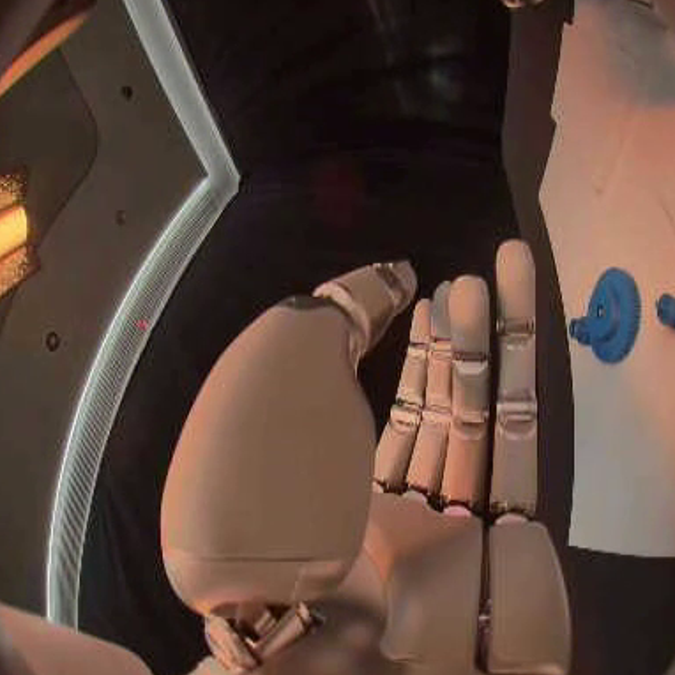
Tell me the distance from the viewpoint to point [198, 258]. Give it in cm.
Approx. 118.7 centimetres.
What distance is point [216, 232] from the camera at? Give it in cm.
Approx. 119.2 centimetres.
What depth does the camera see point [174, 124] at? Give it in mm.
Approx. 846 millimetres.
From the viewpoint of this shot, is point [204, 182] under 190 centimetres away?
Yes.
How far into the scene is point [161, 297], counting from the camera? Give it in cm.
Approx. 119.3 centimetres.
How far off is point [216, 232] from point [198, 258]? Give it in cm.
Approx. 15.2 centimetres.
